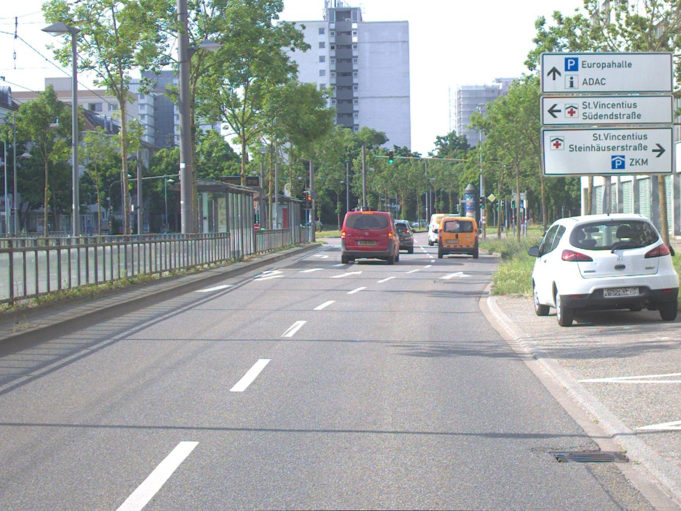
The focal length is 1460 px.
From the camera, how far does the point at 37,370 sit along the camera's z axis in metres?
14.6

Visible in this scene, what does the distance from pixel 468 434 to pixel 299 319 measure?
11485mm

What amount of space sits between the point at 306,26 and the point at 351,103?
14810 mm

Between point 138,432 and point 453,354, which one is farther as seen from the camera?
point 453,354

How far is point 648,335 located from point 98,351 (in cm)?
669

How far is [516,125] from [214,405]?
1820 inches

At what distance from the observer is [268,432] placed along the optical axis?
10.8m

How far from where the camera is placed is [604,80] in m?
30.0

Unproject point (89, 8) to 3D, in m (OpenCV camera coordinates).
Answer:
(-5.33, -5.20, 31.03)

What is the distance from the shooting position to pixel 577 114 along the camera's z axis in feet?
98.4

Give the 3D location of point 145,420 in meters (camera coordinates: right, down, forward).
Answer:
(-1.47, 1.23, 11.01)

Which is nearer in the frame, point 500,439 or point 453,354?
point 500,439

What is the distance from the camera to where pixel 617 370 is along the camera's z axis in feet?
48.3

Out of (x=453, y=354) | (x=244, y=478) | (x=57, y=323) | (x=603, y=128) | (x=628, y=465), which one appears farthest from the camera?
(x=603, y=128)

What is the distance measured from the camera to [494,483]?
8.69m

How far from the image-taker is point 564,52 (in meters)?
29.9

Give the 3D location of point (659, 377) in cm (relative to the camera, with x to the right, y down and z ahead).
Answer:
(305, 115, 1388)

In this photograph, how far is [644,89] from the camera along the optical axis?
98.3ft

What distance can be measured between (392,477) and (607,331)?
10.6 meters

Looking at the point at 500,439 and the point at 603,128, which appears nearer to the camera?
the point at 500,439

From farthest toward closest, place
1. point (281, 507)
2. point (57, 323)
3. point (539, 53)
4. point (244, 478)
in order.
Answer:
point (539, 53) > point (57, 323) > point (244, 478) > point (281, 507)

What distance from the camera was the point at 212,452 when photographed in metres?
9.72

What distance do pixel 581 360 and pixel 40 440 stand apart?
7420 millimetres
